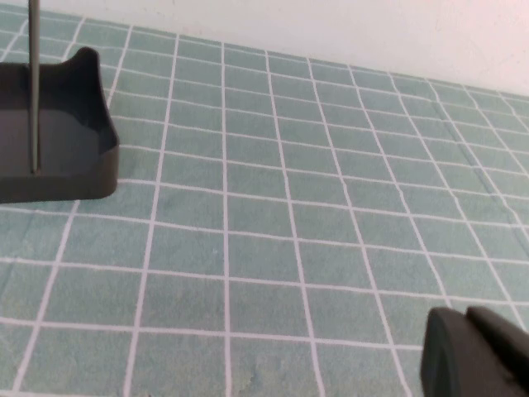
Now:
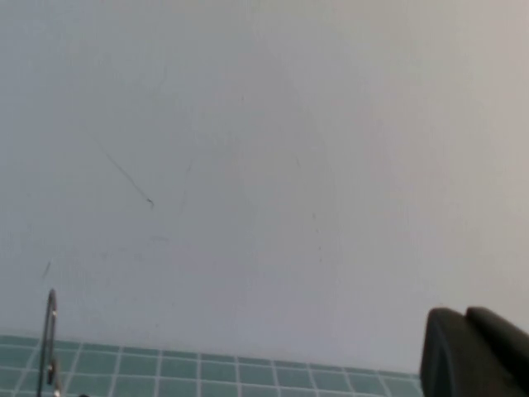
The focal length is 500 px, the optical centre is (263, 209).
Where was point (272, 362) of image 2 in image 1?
[306, 59]
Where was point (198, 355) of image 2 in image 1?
[221, 43]
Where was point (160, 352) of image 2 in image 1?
[177, 36]
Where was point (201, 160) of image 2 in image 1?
out of view
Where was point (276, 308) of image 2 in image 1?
out of view
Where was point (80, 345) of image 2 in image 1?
[83, 18]
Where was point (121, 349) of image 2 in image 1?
[132, 27]
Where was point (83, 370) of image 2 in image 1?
[88, 41]
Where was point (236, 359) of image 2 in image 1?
[266, 52]
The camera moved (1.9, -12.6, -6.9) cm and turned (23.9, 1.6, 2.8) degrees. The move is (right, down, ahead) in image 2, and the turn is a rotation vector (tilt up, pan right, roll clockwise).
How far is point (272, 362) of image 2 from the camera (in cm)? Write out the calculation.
Match in image 1: (306, 59)
Lens distortion: small
Corrected for the turn = (306, 59) rotated by (-23.9, -1.6, -2.8) degrees = (288, 271)
Shift in y = 271 - 362 = -91 px
Pixels from centre = 271 - 209 = 62 px
Depth = (focal length * move down - pixels from centre * move ahead) / shift = (500 * (-12.6) - 62 * (-6.9)) / (-91) = (-6300 - (-427.8)) / (-91) = -5872.2 / (-91) = 64.5 cm
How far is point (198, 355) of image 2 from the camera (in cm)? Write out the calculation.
Match in image 1: (221, 43)
Lens distortion: small
Corrected for the turn = (221, 43) rotated by (-23.9, -1.6, -2.8) degrees = (206, 260)
Shift in y = 260 - 355 = -95 px
Pixels from centre = 260 - 209 = 51 px
Depth = (focal length * move down - pixels from centre * move ahead) / shift = (500 * (-12.6) - 51 * (-6.9)) / (-95) = (-6300 - (-351.9)) / (-95) = -5948.1 / (-95) = 62.6 cm
